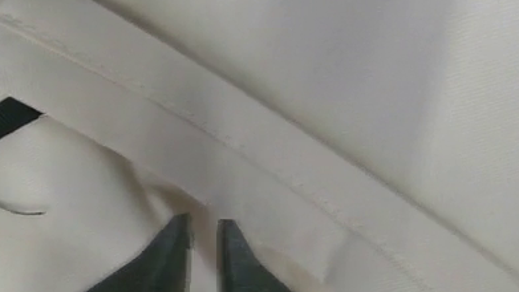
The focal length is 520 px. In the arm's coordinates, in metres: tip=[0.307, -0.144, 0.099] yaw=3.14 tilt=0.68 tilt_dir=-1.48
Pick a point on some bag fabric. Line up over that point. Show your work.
Bag fabric: pixel (369, 53)
Going straight down, the gripper lands at: (211, 213)
Gap right in the image ≈ 0.049 m
Gap up in the image ≈ 0.050 m
Image right, in the arm's axes = (cos(yaw), sin(yaw)) = (cos(3.14), sin(3.14)) = (-1.000, 0.002)
Image up, in the arm's axes = (-sin(yaw), cos(yaw)) = (-0.002, -1.000)
Move = gap right × image right + gap up × image up = 0.049 × (-1.000, 0.002) + 0.050 × (-0.002, -1.000) = (-0.049, -0.050) m
Goal = tip + move = (0.307, -0.144) + (-0.049, -0.050) = (0.258, -0.194) m
Length of the move = √((-0.049)² + (-0.050)²) = 0.070 m
Lined up before the move (within 0.02 m)? 0.070 ≥ 0.02, so no
